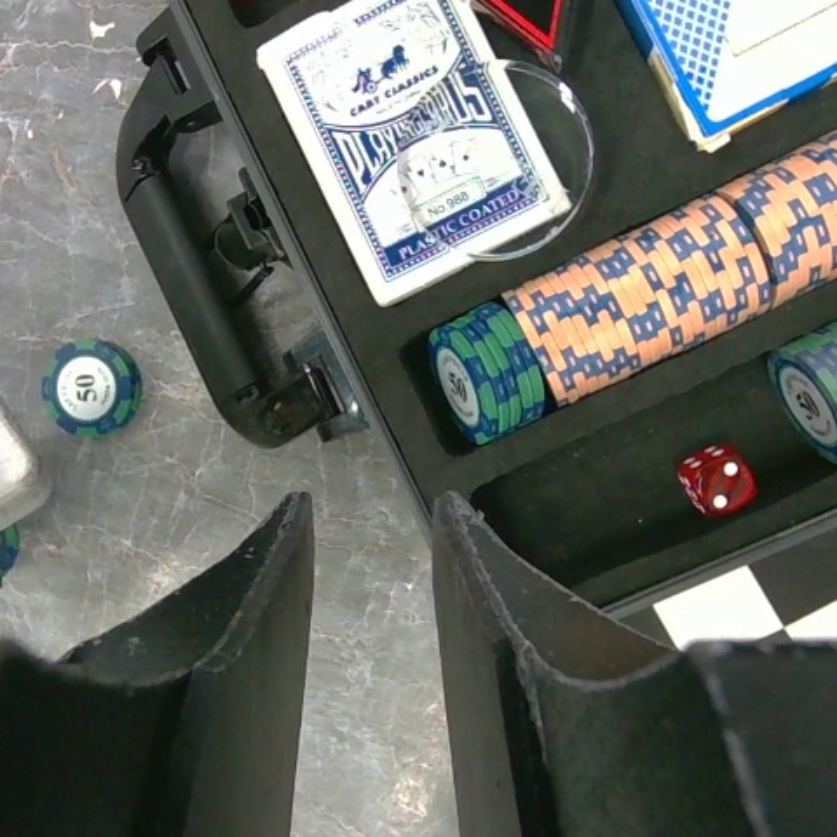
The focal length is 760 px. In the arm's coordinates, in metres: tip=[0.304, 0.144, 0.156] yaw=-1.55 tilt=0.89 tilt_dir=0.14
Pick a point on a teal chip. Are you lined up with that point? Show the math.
Teal chip: pixel (93, 379)
Going straight down, the gripper lands at: (416, 473)
Error right in the picture ≈ -0.138 m
Error up in the picture ≈ 0.033 m
Picture right, in the arm's axes = (cos(yaw), sin(yaw)) = (cos(-1.55), sin(-1.55)) = (0.021, -1.000)
Picture up, in the arm's axes = (-sin(yaw), cos(yaw)) = (1.000, 0.021)
Move = error right × picture right + error up × picture up = -0.138 × (0.021, -1.000) + 0.033 × (1.000, 0.021) = (0.030, 0.139) m
Goal = tip + move = (0.304, 0.144) + (0.030, 0.139) = (0.334, 0.283) m
Length of the move = √(0.030² + 0.139²) = 0.142 m
Lined up (within 0.02 m)? 0.142 ≥ 0.02, so no
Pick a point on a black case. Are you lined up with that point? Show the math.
Black case: pixel (571, 487)
Going straight down, the gripper lands at: (416, 473)
Error right in the picture ≈ 0.050 m
Error up in the picture ≈ -0.006 m
Picture right, in the arm's axes = (cos(yaw), sin(yaw)) = (cos(-1.55), sin(-1.55)) = (0.021, -1.000)
Picture up, in the arm's axes = (-sin(yaw), cos(yaw)) = (1.000, 0.021)
Move = error right × picture right + error up × picture up = 0.050 × (0.021, -1.000) + (-0.006) × (1.000, 0.021) = (-0.005, -0.050) m
Goal = tip + move = (0.304, 0.144) + (-0.005, -0.050) = (0.299, 0.094) m
Length of the move = √((-0.005)² + (-0.050)²) = 0.050 m
Lined up (within 0.02 m)? 0.050 ≥ 0.02, so no
